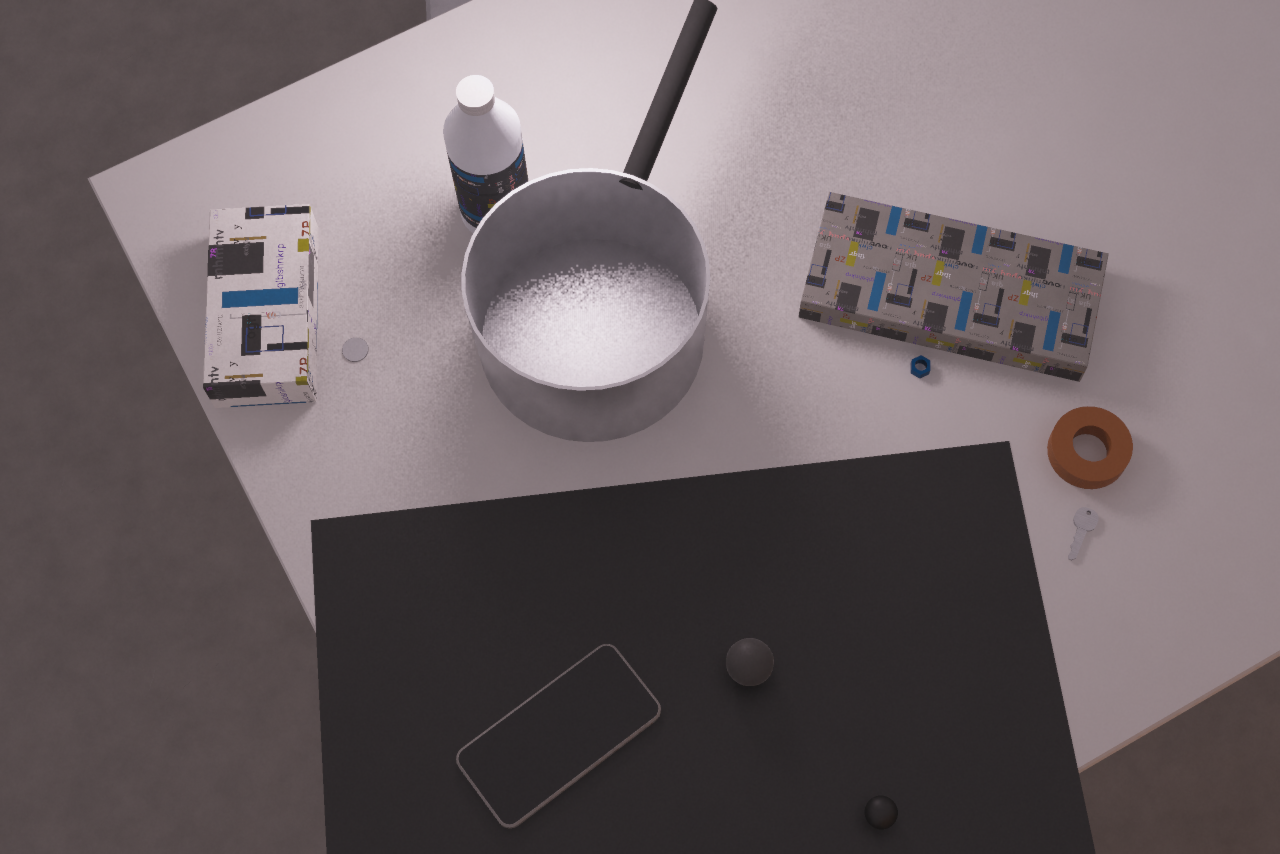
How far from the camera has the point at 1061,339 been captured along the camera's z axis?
150.8 cm

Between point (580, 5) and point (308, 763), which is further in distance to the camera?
point (308, 763)

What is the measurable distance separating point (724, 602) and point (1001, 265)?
376 millimetres

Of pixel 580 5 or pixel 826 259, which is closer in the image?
pixel 826 259

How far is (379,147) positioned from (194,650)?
1.024 metres

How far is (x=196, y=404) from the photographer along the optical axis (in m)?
2.548

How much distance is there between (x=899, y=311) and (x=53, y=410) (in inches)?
57.89

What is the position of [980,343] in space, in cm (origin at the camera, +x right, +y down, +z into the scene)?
(28.5, -7.0, 151.0)

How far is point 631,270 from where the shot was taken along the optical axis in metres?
1.571

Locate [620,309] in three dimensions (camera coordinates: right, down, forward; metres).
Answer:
(-0.017, -0.102, 1.557)

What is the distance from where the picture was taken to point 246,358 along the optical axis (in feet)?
4.921

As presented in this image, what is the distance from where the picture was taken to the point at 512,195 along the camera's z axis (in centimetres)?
147.5

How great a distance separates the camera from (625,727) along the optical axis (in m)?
1.412

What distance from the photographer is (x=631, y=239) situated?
1.571 meters

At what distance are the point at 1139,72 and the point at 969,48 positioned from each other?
0.155 metres

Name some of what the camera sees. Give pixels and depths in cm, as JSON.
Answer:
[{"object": "box", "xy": [261, 306], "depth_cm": 151.8}, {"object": "phone", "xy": [558, 735], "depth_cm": 141.0}]

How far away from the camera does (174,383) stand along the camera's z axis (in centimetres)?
256.1

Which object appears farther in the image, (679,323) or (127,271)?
(127,271)
